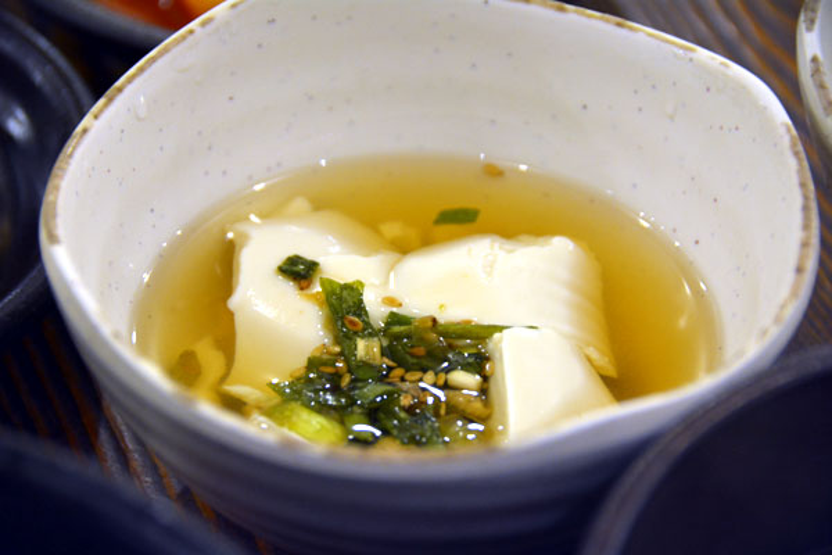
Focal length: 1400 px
In camera coordinates, the soft tofu at (510,287) has a depth of 23 cm.
